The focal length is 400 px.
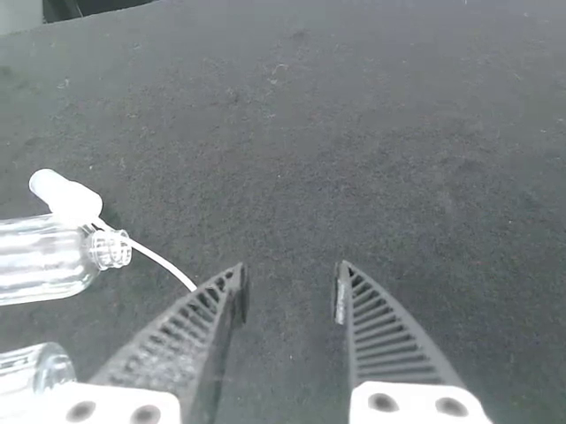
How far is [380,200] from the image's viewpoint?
0.742 feet

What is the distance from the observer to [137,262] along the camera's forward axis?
8.42 inches

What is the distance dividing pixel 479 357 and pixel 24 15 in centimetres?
68.3

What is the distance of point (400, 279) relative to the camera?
198mm

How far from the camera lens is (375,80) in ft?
0.94

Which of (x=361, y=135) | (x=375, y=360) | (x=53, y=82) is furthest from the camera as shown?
(x=53, y=82)

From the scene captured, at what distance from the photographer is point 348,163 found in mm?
243

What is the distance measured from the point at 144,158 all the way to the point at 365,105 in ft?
0.49

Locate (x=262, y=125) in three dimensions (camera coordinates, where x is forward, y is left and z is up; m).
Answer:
(0.269, 0.010, 0.055)

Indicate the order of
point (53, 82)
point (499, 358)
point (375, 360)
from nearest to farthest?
point (375, 360) < point (499, 358) < point (53, 82)

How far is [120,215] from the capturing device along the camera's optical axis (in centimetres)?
23.3

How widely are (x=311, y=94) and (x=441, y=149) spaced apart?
96mm

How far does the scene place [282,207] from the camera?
22.9 cm

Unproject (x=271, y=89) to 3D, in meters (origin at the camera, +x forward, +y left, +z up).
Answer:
(0.290, 0.004, 0.085)

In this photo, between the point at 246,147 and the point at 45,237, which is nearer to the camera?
the point at 45,237

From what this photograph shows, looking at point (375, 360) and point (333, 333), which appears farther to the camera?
point (333, 333)

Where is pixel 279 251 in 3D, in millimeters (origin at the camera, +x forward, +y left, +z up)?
(212, -1, -23)

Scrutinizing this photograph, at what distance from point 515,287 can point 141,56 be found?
307 millimetres

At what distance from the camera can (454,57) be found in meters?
0.29

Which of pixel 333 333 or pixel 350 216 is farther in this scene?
pixel 350 216

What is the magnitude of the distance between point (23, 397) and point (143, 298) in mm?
67

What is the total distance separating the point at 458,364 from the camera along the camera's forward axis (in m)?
0.17

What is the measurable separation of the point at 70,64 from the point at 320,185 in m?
0.24
